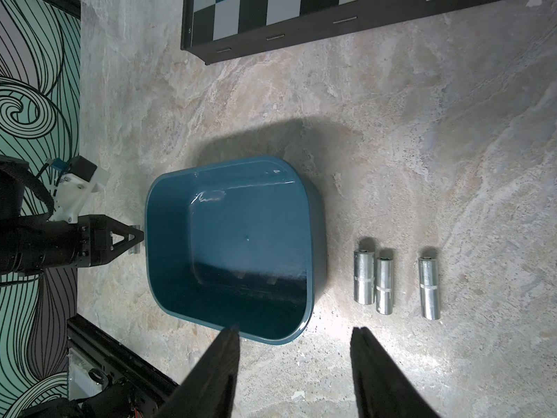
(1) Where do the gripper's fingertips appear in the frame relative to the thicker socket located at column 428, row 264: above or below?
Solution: Below.
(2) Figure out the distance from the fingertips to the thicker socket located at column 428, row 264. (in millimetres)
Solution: 158 millimetres.
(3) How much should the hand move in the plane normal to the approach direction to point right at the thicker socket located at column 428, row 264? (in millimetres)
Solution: 116 millimetres right, 44 millimetres down.
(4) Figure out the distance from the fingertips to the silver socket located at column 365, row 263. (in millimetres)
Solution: 142 millimetres.
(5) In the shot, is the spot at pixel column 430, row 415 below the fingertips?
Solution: Yes.
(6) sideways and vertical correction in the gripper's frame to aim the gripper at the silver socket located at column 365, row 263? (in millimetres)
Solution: 68 millimetres right, 54 millimetres down.
